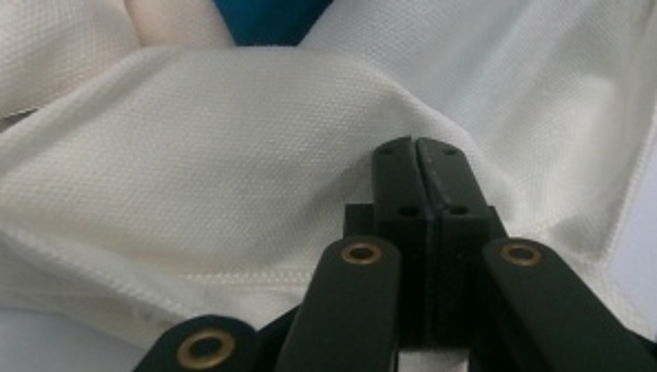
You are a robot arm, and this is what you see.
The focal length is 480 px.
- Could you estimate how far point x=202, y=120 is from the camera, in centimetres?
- 10.5 centimetres
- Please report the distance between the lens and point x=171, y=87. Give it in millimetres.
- 120 millimetres
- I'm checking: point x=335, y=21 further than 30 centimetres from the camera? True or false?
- False
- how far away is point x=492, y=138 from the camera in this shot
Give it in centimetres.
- 13.9 centimetres
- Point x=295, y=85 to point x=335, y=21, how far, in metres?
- 0.024 metres
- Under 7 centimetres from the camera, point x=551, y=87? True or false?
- False
